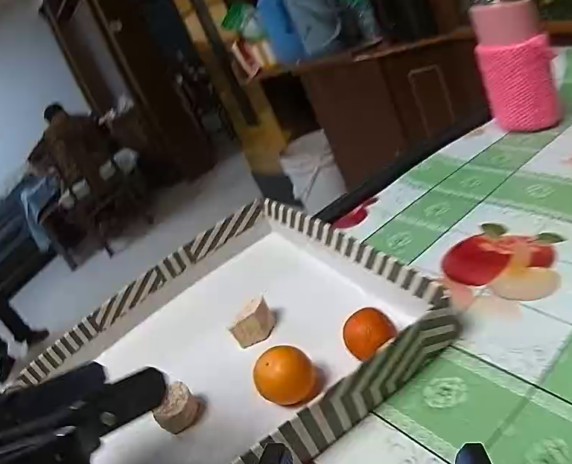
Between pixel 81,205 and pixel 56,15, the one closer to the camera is pixel 81,205.
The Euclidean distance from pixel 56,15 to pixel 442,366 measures 201 inches.
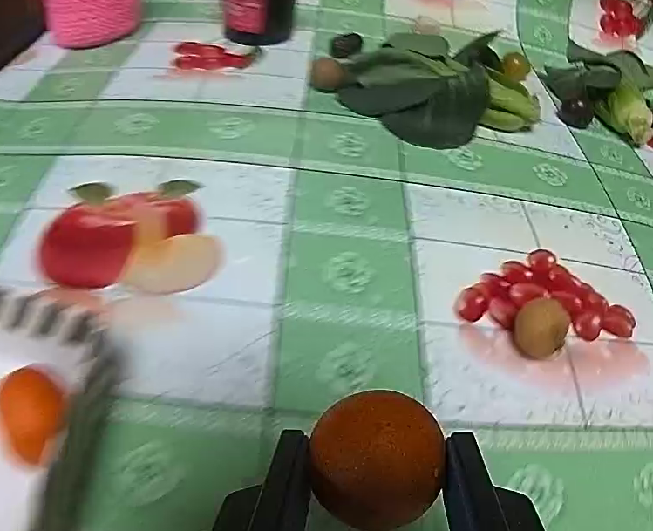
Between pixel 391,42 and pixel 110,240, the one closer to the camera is pixel 110,240.
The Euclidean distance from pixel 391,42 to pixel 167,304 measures 9 inches.
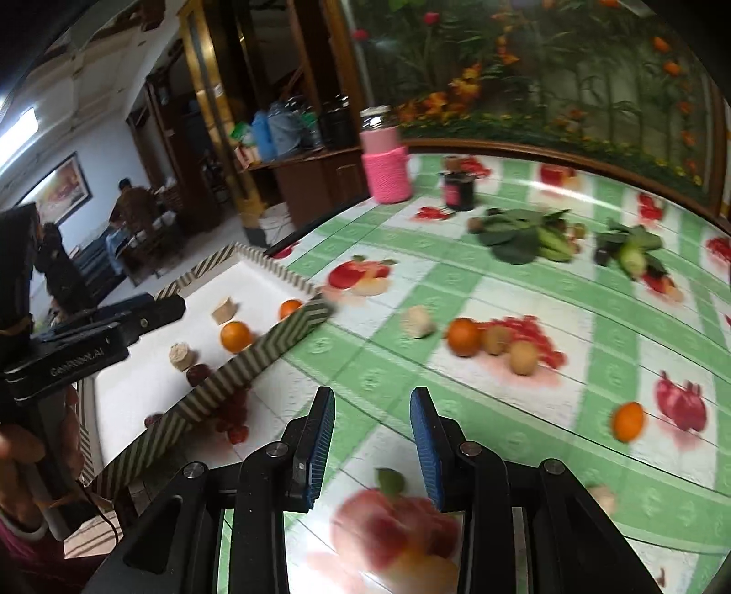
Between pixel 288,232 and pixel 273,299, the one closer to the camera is pixel 273,299.
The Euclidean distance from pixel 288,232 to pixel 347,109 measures 39 inches.
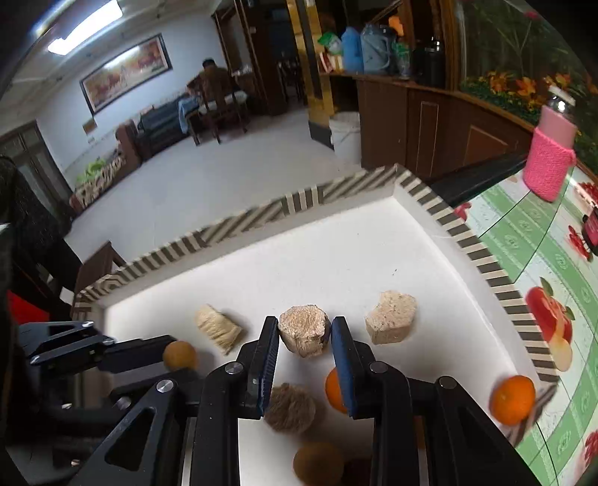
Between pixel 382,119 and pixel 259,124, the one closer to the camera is pixel 382,119.
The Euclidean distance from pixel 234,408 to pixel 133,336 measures 6 inches.
